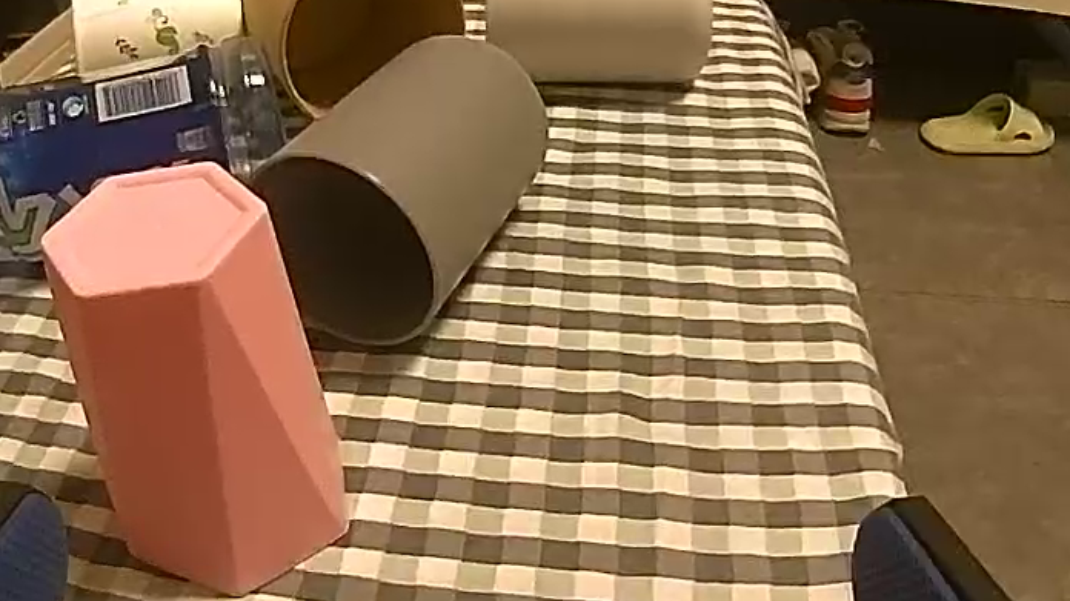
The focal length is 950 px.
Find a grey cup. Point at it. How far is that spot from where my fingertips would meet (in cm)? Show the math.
Where the fingertips would meet: at (471, 484), depth ~ 12.9 cm
Grey cup: at (383, 205), depth ~ 28.8 cm
Ahead = object depth - fingertip depth = 28.8 - 12.9 = 15.9 cm
Right of the fingertips ~ -2.5 cm
Down from the fingertips ~ -4.2 cm
Distance = sqrt(ahead**2 + right**2 + down**2) = sqrt(15.9**2 + (-2.5)**2 + (-4.2)**2) = 16.6 cm
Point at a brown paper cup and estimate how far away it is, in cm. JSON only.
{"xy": [357, 9], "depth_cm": 44.9}
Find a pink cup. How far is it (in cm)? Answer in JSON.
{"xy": [212, 434], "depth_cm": 20.2}
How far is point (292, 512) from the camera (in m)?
0.226
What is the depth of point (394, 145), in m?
0.283
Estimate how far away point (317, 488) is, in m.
0.230
